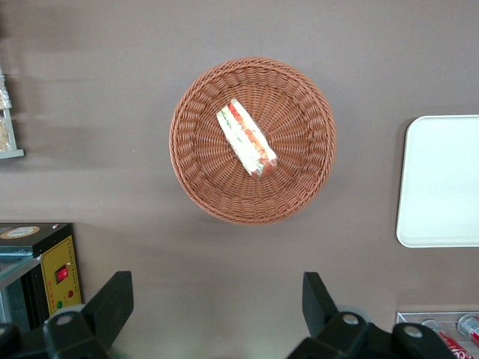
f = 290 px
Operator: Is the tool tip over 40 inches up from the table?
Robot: No
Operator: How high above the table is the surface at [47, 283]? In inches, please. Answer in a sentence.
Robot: Its height is 4 inches.
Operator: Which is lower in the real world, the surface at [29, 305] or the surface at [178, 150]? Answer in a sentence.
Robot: It's the surface at [178, 150].
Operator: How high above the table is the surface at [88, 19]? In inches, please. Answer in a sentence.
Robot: Its height is 0 inches.
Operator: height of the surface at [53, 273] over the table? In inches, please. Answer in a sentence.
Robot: Its height is 3 inches.
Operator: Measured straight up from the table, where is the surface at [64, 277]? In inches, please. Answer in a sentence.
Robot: Its height is 2 inches.
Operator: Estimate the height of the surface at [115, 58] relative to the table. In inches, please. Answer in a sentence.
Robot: It's 0 inches up.
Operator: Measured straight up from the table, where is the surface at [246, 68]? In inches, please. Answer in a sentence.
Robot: It's 2 inches up.
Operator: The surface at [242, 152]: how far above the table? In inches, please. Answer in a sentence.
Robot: It's 4 inches up.
